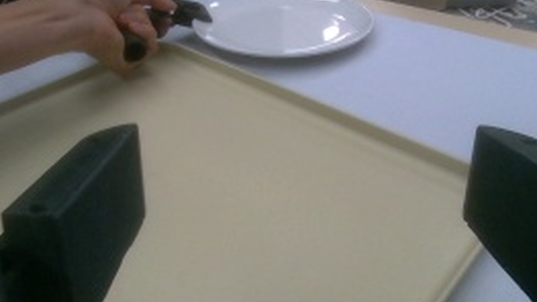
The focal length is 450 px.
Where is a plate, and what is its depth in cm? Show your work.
Position in the image: (274, 23)
Opposite edges: (194, 23), (372, 23)
Span in pixels = 372 - 194 = 178 px
Real span ≈ 19.7 cm
Distance from the camera = focal length * real span / span in pixels = 450 * 19.7 / 178 = 49.8 cm
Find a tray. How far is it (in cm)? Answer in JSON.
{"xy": [303, 249], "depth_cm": 25.0}
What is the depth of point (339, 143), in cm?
32.7
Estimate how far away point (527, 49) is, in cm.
42.4
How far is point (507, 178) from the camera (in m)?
0.088
